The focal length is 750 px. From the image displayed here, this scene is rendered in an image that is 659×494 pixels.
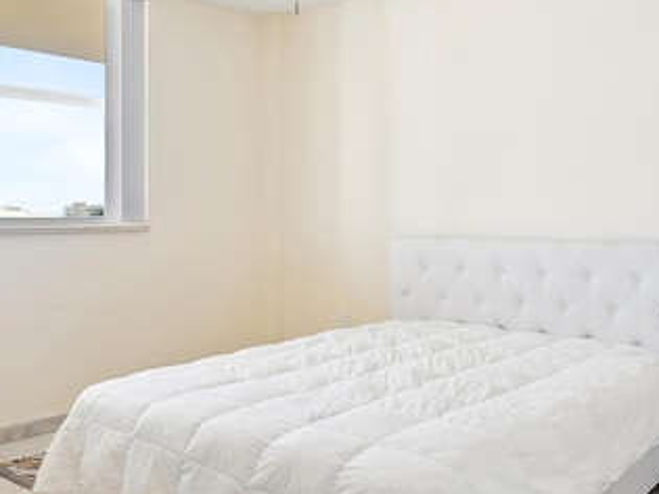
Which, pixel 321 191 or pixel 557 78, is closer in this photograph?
pixel 557 78

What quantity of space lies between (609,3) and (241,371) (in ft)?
8.66

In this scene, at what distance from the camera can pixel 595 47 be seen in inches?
152

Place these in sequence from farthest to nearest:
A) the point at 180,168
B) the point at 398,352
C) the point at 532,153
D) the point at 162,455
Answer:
the point at 180,168, the point at 532,153, the point at 398,352, the point at 162,455

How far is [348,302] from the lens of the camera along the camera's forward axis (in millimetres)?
5095

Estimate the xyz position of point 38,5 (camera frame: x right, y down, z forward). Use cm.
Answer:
(-166, -139, 430)

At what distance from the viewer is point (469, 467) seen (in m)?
2.04

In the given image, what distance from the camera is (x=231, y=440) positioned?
90.0 inches

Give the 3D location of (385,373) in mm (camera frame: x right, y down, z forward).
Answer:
(228, 499, 2982)

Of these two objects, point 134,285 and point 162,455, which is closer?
point 162,455

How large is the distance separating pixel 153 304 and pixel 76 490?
2.12 meters

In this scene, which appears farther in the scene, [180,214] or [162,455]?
[180,214]

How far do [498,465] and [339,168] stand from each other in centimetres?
320

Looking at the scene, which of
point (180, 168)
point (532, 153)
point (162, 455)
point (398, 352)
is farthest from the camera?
point (180, 168)

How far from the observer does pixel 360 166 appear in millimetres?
4963

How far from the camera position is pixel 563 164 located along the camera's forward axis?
4010 millimetres

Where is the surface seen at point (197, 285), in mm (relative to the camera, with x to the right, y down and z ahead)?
(-870, 252, 5048)

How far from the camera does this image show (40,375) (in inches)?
168

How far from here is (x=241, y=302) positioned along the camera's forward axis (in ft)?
17.5

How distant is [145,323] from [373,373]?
218cm

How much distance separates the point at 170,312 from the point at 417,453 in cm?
308

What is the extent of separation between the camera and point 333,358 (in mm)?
3309

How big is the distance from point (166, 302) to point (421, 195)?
5.80 ft
